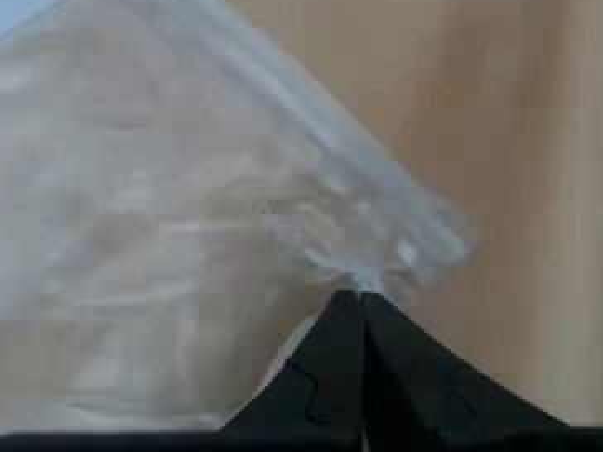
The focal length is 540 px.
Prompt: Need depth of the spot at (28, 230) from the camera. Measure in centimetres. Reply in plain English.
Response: The spot at (28, 230) sits 11.3 centimetres from the camera.

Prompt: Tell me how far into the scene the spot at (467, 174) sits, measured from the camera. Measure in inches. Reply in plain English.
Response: Looking through the camera, the spot at (467, 174) is about 4.8 inches away.

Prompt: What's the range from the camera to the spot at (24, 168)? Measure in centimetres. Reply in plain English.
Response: In this image, the depth of the spot at (24, 168) is roughly 11.6 centimetres.

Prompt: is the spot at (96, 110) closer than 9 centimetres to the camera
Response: nope

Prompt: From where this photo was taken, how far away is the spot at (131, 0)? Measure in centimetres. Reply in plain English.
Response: In camera coordinates, the spot at (131, 0) has a depth of 12.8 centimetres.

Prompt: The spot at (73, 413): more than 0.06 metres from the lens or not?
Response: yep

